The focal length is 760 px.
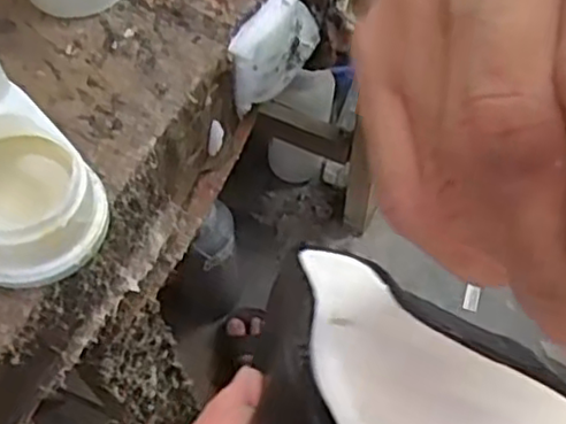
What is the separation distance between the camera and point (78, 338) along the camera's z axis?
0.472 meters

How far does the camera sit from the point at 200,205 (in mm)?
567

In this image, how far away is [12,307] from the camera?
409 mm

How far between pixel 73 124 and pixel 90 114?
0.041ft

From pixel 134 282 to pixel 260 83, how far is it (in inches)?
6.79

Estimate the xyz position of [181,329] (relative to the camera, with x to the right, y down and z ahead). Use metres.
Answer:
(-0.157, 0.182, 1.179)

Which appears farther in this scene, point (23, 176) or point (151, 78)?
point (151, 78)

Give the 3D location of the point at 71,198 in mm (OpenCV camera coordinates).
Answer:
(-109, -7, 400)

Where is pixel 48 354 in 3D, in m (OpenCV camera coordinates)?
(-0.136, 0.083, 0.448)

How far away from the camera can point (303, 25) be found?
22.39 inches

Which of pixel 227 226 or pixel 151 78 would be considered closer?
pixel 151 78

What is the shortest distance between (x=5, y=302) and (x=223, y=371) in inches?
28.29

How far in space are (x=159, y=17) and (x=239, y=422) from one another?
0.382m

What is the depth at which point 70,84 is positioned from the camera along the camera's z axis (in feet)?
1.609

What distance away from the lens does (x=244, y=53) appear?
20.39 inches

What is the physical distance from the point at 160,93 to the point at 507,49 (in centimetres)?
40.3

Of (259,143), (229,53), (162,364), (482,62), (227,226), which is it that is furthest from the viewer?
(259,143)

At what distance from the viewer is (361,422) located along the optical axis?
5.66 inches

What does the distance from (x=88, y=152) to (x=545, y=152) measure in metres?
0.394

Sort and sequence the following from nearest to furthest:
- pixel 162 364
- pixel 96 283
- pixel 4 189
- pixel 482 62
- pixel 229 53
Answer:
pixel 482 62, pixel 4 189, pixel 96 283, pixel 229 53, pixel 162 364

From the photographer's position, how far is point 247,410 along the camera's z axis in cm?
20.9

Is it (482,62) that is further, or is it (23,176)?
(23,176)

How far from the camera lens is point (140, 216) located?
1.595 ft
